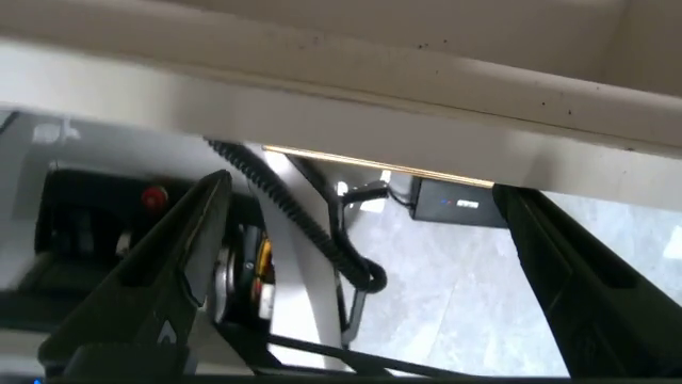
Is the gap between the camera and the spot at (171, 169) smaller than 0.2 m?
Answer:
nope
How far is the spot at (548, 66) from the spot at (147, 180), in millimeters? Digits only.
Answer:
494
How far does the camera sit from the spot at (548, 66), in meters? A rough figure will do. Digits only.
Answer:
0.25
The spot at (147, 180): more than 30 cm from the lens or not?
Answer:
yep
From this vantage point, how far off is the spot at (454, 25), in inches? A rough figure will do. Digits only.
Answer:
10
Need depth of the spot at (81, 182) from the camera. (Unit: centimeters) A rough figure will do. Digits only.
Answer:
49
